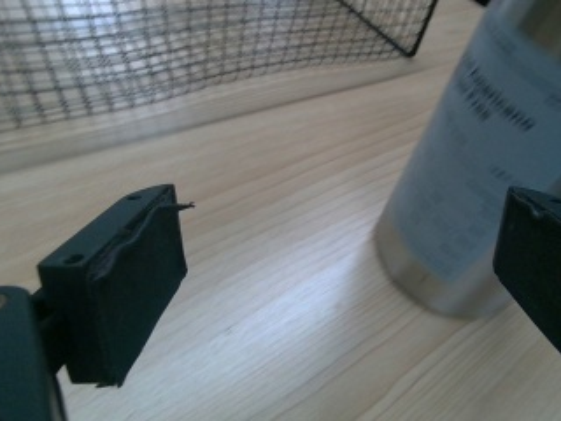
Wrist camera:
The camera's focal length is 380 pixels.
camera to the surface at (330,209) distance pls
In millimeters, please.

Around 234mm.

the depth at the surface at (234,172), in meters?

Around 0.24m.

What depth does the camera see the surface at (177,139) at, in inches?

Around 10in.

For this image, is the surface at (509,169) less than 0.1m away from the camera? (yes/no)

No.

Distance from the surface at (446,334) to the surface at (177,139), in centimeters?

Around 20cm.

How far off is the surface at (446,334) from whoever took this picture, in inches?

Around 7in.

